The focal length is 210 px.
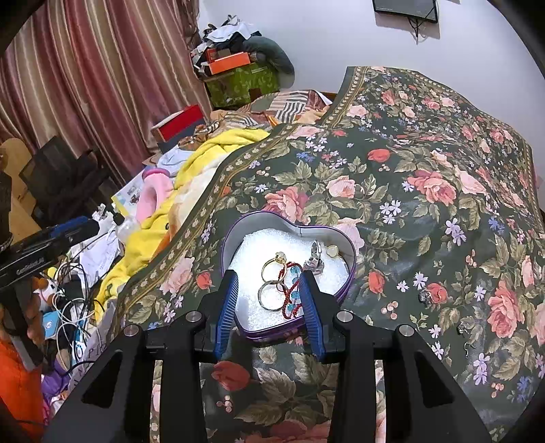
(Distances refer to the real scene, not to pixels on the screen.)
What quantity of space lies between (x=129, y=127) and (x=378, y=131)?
5.225 ft

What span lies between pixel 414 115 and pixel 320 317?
620 millimetres

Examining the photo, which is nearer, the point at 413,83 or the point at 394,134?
the point at 394,134

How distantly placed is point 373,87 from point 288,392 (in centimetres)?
67.7

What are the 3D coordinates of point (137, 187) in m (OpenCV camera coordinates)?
(-0.525, -0.157, 0.735)

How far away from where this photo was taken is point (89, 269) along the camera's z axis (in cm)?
47.8

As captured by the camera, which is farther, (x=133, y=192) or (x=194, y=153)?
(x=133, y=192)

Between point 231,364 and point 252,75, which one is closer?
point 231,364

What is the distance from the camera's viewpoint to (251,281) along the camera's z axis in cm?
14.7

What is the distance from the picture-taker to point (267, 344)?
0.136 meters

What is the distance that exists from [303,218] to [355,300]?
0.091m

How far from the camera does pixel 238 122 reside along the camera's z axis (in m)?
0.780

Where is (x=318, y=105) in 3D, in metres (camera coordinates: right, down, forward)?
(0.249, -0.564, 0.848)

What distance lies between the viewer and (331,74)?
120.2cm

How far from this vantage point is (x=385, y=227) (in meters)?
0.171

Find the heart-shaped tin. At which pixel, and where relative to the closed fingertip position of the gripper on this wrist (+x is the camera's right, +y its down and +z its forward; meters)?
(344,283), offset (0.051, 0.002, 0.001)

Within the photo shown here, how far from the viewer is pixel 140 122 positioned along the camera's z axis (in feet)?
4.188

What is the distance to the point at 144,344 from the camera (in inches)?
2.47
